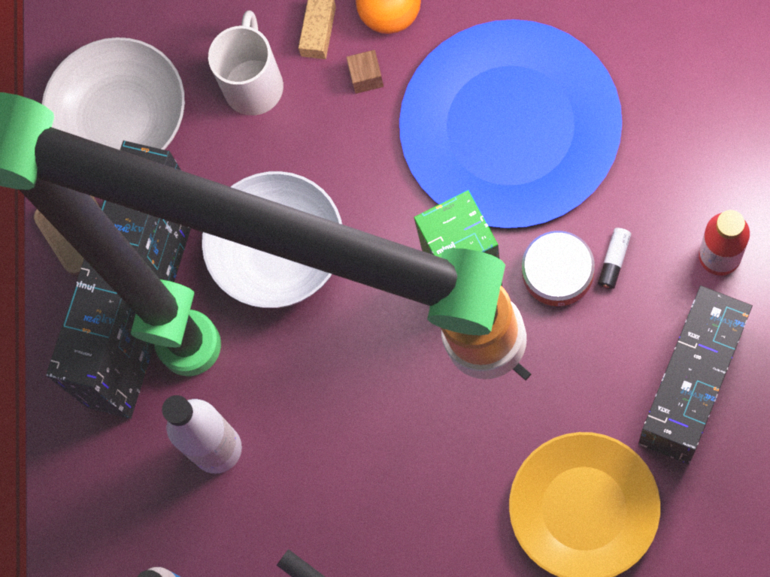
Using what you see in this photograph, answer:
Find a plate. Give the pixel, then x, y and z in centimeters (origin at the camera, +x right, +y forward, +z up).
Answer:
(584,506), at (22.8, 197.9, -24.9)

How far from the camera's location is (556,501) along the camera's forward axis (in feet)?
6.508

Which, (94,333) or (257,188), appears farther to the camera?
(257,188)

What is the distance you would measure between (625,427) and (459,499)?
20.8 cm

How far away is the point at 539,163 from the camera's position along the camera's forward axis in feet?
6.872

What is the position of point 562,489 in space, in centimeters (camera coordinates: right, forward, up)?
(20.3, 198.7, -23.0)

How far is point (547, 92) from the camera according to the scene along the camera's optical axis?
2118 millimetres

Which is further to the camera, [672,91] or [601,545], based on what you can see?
[672,91]

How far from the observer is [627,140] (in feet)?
6.878

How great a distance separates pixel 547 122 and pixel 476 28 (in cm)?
15.0

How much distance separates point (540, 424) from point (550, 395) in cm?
3.7

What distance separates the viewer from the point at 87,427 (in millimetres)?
2062

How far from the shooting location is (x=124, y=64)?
2168 mm

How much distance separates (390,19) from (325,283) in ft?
1.088

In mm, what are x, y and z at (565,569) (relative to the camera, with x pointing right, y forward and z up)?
(202, 1947, -316)

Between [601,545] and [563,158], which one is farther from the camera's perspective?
[563,158]

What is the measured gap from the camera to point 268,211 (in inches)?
57.05

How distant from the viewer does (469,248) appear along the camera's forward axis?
6.138ft

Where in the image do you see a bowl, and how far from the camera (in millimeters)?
(117,94), 2170 millimeters
